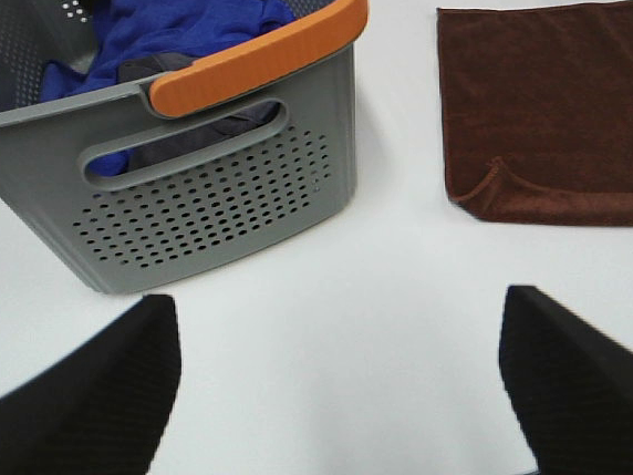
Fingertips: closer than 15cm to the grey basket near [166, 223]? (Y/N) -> N
